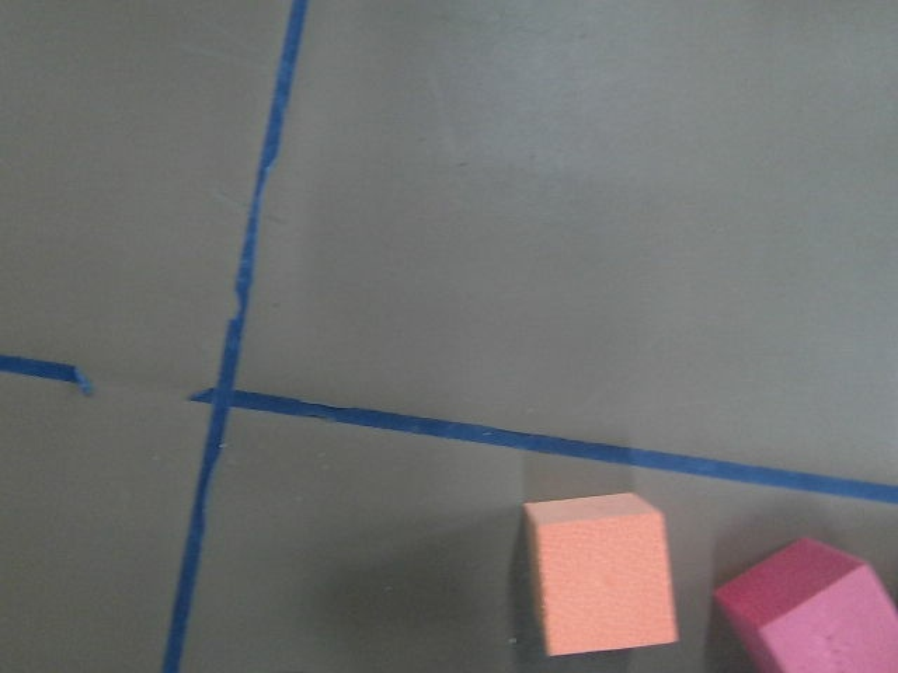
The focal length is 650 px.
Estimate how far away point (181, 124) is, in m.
0.390
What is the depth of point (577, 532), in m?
0.306
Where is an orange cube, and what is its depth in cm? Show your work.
Pixel: (599, 567)
Edge pixels: (534, 580), (668, 565)
Apparent size = √((668 − 534)² + (580 − 565)²) = 135 px
True size ≈ 6.3 cm
Distance from the camera = focal length × true size / apparent size = 650 × 6.3 / 135 = 30.3 cm
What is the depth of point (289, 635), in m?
0.364
